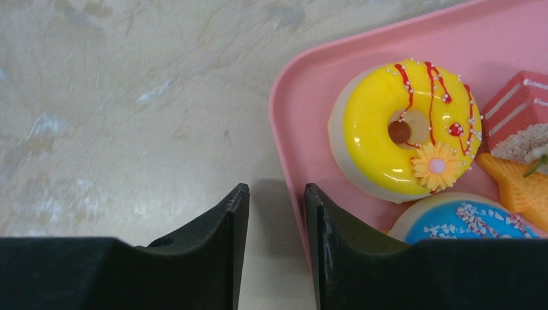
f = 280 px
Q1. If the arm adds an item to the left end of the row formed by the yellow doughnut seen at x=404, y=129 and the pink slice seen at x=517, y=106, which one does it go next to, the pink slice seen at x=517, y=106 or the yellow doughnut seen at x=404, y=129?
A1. The yellow doughnut

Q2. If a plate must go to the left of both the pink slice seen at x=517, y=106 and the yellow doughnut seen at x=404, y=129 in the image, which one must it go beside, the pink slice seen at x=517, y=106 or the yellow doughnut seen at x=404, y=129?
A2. The yellow doughnut

